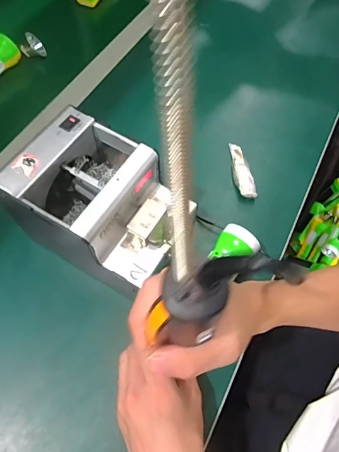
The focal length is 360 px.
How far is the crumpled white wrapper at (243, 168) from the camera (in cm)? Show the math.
Opposite edges: (234, 144), (248, 199)
True size: about 9.0 cm
Size in the image = sqrt((248 - 234)^2 + (199 - 144)^2) = 57 px
Distance from the camera = focal length * true size / size in the image = 360 * 9.0 / 57 = 56.8 cm
